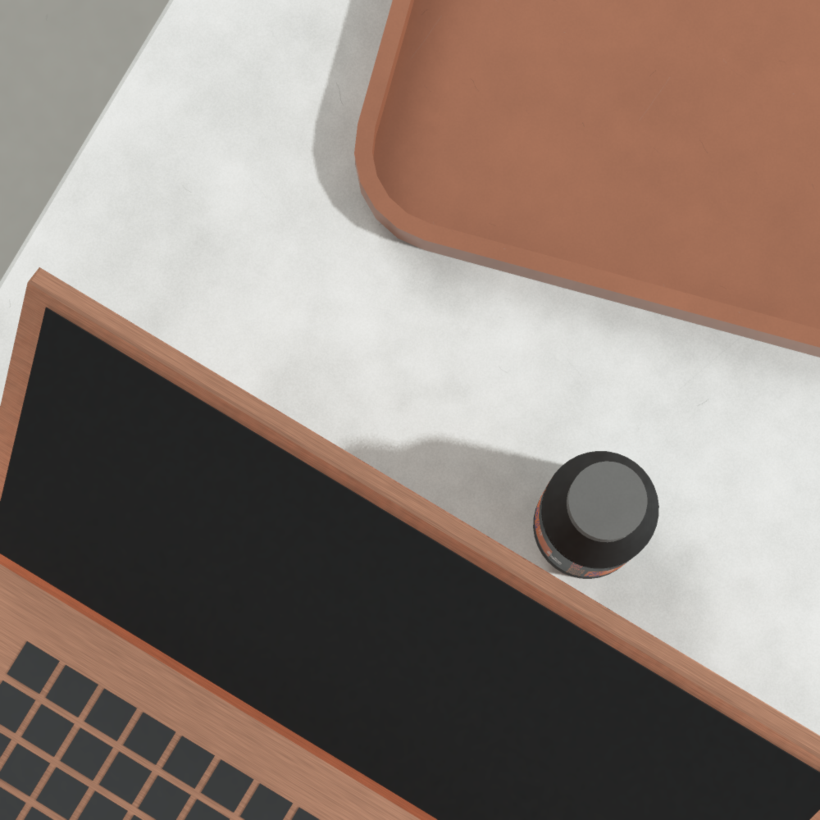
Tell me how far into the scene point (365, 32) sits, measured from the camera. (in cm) around 120.8 cm
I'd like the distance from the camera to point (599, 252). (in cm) around 119.3 cm
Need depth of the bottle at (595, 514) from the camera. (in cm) around 106.0 cm
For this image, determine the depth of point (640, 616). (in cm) around 117.8 cm
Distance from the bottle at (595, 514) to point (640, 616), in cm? around 13.1 cm
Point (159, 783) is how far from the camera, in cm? around 115.7 cm
